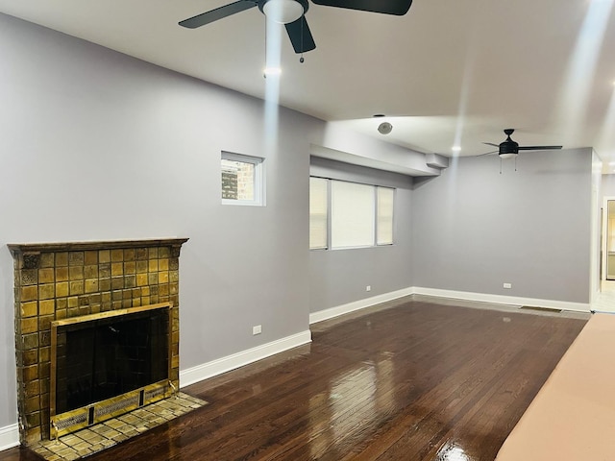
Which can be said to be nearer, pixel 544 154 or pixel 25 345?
pixel 25 345

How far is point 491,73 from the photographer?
3619 millimetres

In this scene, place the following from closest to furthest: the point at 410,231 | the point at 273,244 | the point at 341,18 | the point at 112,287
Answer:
the point at 341,18, the point at 112,287, the point at 273,244, the point at 410,231

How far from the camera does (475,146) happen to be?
7.08m

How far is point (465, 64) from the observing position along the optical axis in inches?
135

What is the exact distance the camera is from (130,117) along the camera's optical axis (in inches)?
133

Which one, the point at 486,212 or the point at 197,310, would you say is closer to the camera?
the point at 197,310

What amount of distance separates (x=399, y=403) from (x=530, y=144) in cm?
520

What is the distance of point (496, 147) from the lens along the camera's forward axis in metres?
6.98

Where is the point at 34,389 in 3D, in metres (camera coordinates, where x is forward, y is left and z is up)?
(2.79, 1.76, -1.02)

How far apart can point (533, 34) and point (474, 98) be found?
150cm

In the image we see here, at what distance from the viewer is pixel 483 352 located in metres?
4.78

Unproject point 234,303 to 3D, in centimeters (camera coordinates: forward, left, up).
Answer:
(425, 71, -72)

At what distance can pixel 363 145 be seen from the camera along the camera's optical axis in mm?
6203

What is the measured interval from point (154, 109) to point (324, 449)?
285 cm

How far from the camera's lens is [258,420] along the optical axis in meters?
3.15

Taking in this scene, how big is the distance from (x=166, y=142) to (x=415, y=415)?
115 inches

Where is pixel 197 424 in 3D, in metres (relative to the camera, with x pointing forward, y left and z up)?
(3.06, 0.78, -1.37)

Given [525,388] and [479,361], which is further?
[479,361]

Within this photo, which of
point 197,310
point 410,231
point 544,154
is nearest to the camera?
point 197,310

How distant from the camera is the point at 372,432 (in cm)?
295

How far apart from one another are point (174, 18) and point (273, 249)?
8.34ft

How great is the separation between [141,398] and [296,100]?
3.10 m
